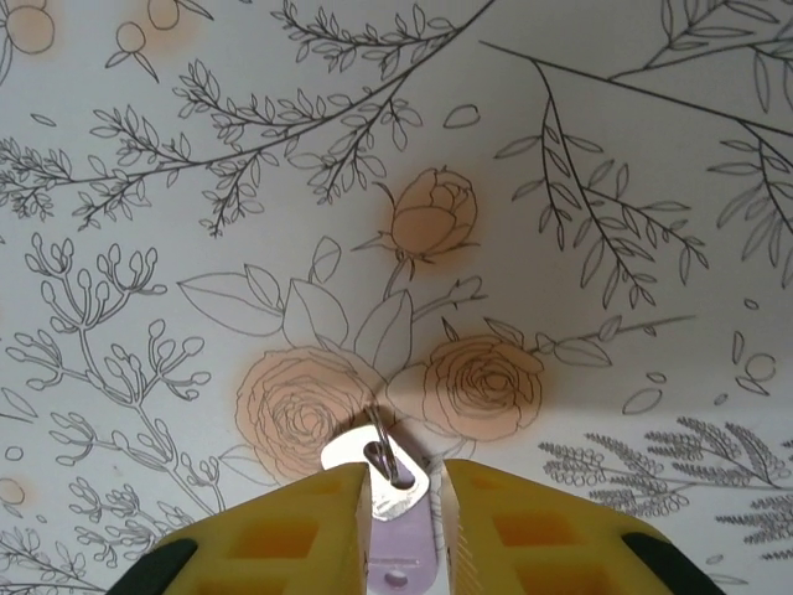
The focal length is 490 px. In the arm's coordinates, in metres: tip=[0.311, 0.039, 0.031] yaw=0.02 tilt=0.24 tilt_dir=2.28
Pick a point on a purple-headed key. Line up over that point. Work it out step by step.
Purple-headed key: at (399, 501)
Where the gripper would land: (418, 428)
Gap right in the image ~ -0.005 m
Gap up in the image ~ -0.021 m
Image right, in the arm's axes = (cos(yaw), sin(yaw)) = (cos(0.02), sin(0.02)) = (1.000, 0.020)
Image up, in the arm's axes = (-sin(yaw), cos(yaw)) = (-0.020, 1.000)
Move = gap right * image right + gap up * image up = -0.005 * (1.000, 0.020) + (-0.021) * (-0.020, 1.000) = (-0.005, -0.021) m
New position = tip + move = (0.311, 0.039) + (-0.005, -0.021) = (0.306, 0.018) m
Length of the move = sqrt((-0.005)**2 + (-0.021)**2) = 0.022 m
Lined up before the move (within 0.02 m)? 0.022 >= 0.02, so no
